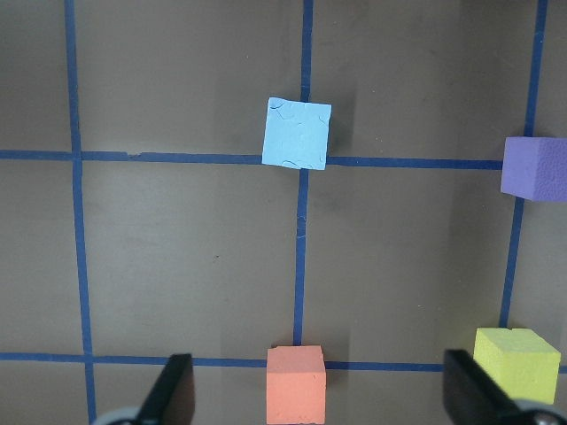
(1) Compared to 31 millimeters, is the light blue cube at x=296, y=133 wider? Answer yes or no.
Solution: yes
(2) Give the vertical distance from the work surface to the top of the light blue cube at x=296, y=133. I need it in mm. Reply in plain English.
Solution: Measured up from the work surface, the highest point of the light blue cube at x=296, y=133 is at 60 millimeters.
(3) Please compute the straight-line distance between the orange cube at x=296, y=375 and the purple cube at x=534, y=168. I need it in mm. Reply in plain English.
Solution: distance from the orange cube at x=296, y=375 to the purple cube at x=534, y=168 is roughly 307 millimeters
